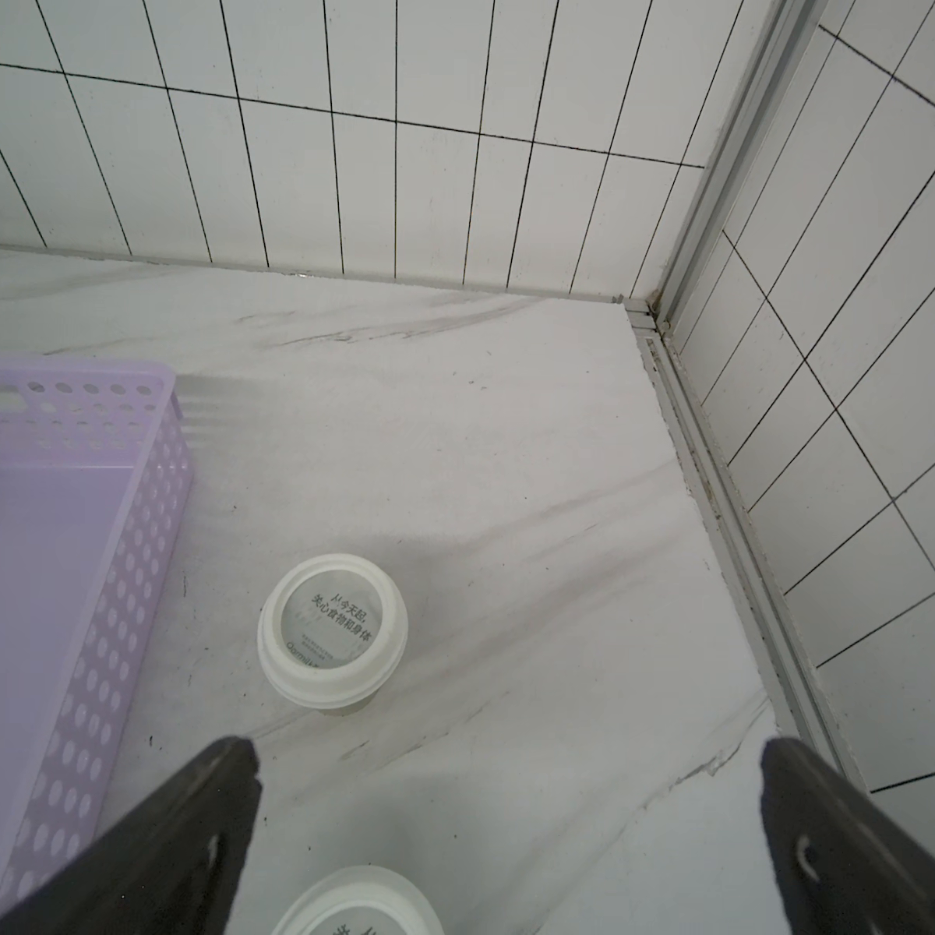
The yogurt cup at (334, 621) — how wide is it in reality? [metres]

I'd put it at 0.070 m.

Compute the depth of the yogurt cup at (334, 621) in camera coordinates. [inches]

Roughly 10.6 in from the viewpoint.

